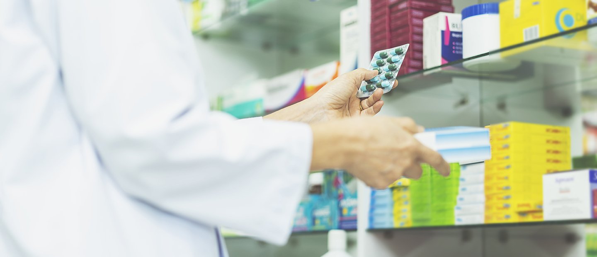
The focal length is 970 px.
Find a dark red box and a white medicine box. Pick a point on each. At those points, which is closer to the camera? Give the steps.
Dark red box: at (410, 13), depth ~ 150.5 cm
White medicine box: at (348, 40), depth ~ 173.3 cm
Depths: 150.5 < 173.3
Answer: dark red box
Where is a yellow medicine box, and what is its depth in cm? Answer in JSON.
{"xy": [527, 129], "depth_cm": 148.0}
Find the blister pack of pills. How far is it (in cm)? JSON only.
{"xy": [384, 70], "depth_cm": 123.0}
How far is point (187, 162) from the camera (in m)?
1.01
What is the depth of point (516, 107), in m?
1.63
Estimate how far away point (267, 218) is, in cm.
104.3
